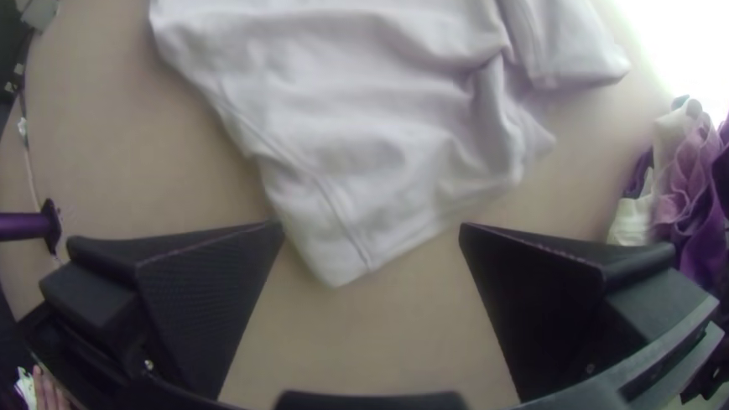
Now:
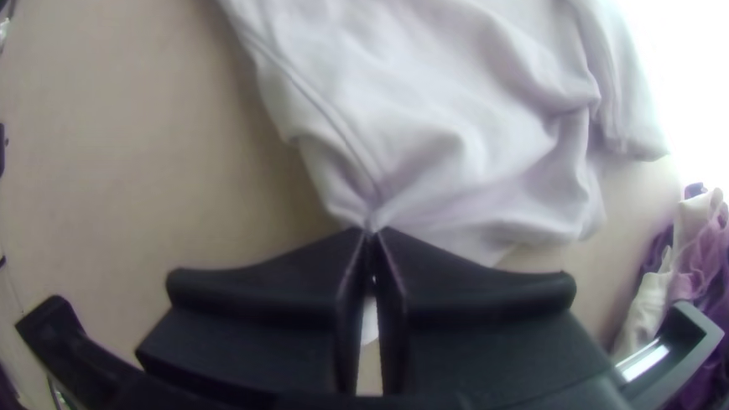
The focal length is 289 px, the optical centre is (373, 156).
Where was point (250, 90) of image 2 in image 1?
[221, 128]
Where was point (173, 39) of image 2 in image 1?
[163, 107]
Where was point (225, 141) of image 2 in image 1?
[214, 167]
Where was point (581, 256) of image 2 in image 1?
[536, 193]
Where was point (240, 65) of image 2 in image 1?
[211, 113]
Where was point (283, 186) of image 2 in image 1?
[257, 187]
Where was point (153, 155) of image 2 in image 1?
[172, 189]
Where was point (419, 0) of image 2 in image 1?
[319, 22]
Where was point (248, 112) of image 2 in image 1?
[224, 144]
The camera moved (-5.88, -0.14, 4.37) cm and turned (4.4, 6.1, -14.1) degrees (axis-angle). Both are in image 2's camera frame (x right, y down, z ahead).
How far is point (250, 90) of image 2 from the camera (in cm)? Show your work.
Same point in image 1: (221, 128)
Lens distortion: too large to triangulate
Depth by eye ≈ 12.8 cm
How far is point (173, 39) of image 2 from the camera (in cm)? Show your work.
Same point in image 1: (163, 107)
Lens distortion: too large to triangulate
Depth by eye ≈ 12.2 cm
